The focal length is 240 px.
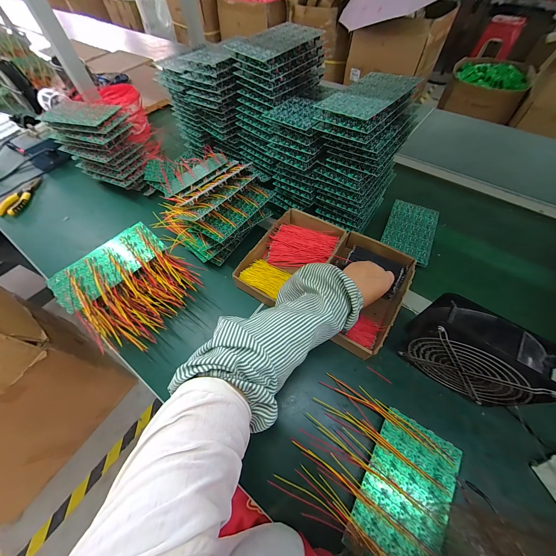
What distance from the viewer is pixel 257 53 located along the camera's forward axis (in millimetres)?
428

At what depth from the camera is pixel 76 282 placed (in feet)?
1.372

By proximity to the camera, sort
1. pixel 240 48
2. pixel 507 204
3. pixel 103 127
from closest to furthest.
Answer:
pixel 240 48
pixel 103 127
pixel 507 204

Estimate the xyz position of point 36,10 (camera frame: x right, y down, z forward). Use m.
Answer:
(-0.590, -0.653, 0.580)

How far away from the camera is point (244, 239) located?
571 mm

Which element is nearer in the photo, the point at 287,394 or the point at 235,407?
the point at 235,407

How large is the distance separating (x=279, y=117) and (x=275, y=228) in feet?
0.707

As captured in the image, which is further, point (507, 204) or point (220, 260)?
point (507, 204)

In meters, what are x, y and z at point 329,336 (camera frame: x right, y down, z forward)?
(0.072, 0.082, 0.333)

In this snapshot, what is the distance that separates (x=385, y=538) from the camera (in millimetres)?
298

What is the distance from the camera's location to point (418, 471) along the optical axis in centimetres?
33.1

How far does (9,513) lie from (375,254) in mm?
1327

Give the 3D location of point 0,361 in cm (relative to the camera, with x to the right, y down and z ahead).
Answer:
(-70.0, 21.0, 59.8)

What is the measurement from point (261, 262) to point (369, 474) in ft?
1.329

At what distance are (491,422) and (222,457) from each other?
1.375ft

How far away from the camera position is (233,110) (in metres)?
0.561

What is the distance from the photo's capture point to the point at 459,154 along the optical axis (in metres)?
0.918

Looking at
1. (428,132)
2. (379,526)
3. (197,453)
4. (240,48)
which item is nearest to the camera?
(197,453)

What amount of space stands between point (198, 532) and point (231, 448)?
54mm

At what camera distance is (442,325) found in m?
0.306

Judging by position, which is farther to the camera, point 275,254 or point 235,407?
point 275,254

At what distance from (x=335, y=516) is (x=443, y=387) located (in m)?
0.252

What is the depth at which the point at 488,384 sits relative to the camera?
0.325 meters
